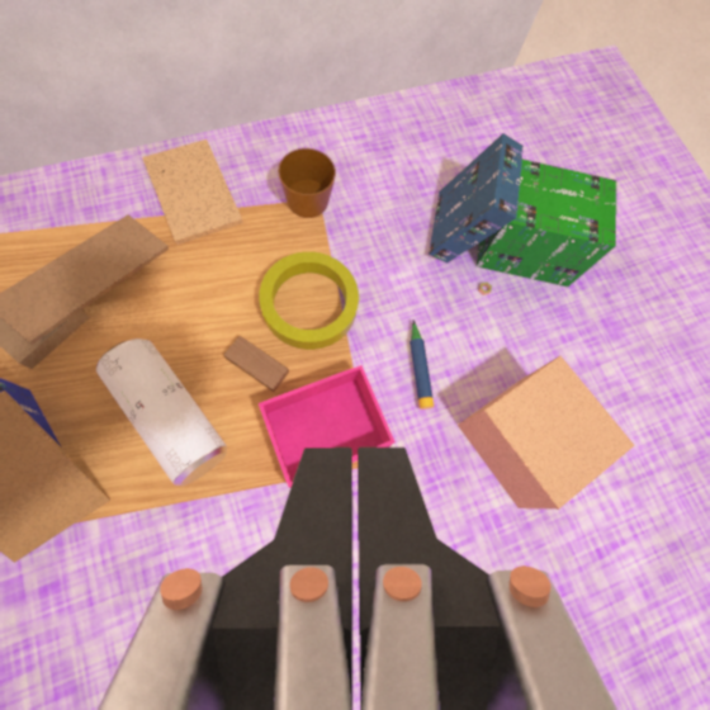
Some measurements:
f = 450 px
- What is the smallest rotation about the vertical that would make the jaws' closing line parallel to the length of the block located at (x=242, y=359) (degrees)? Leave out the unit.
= 34
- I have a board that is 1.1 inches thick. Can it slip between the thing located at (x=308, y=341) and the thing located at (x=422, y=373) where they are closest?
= yes
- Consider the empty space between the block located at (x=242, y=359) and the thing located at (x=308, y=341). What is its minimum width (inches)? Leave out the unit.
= 0.9
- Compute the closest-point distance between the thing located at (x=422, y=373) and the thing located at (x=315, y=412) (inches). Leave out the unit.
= 1.7
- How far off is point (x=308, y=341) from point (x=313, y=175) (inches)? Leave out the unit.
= 8.1
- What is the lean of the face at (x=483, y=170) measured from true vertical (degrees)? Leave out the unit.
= 21
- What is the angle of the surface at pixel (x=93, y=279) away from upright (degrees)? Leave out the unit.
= 79
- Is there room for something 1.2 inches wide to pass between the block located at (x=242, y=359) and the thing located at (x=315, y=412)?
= no
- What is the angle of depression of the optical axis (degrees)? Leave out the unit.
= 71
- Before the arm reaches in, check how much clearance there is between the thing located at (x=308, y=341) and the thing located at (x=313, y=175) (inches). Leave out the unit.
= 2.1
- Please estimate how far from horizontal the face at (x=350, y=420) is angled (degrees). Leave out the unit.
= 0
